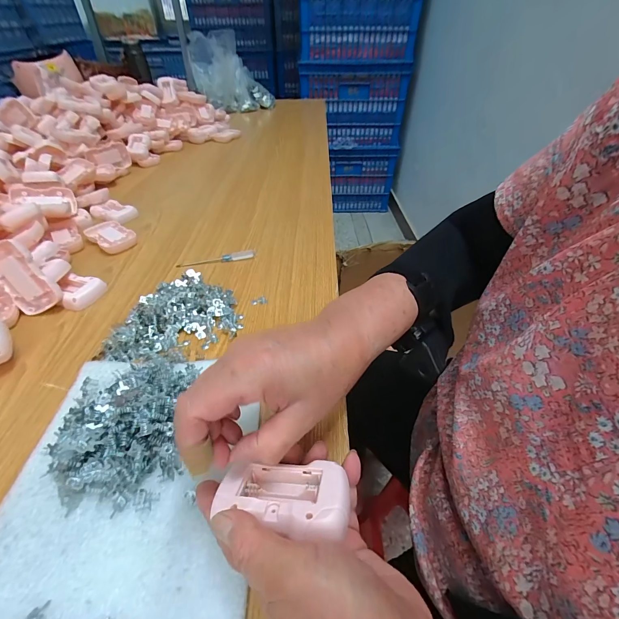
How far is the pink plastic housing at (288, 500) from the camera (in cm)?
20.7
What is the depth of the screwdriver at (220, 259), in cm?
48.9
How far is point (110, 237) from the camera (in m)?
0.518
